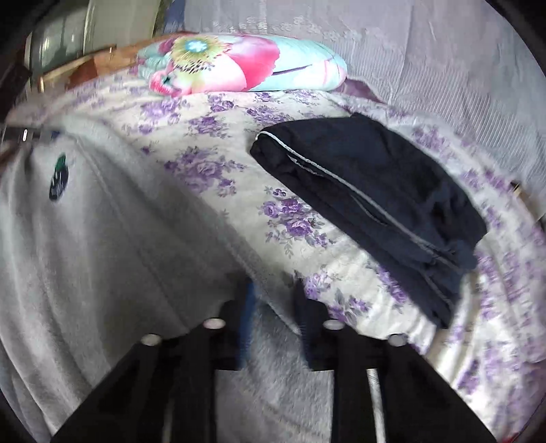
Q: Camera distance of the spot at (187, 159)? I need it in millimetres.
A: 186 mm
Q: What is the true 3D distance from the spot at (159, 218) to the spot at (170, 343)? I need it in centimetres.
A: 9.3 cm
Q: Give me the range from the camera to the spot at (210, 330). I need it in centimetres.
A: 7.2 cm
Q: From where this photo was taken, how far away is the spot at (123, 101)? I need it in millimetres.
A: 245 mm
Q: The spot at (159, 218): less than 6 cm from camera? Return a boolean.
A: false
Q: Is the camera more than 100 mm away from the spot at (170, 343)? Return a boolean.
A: false
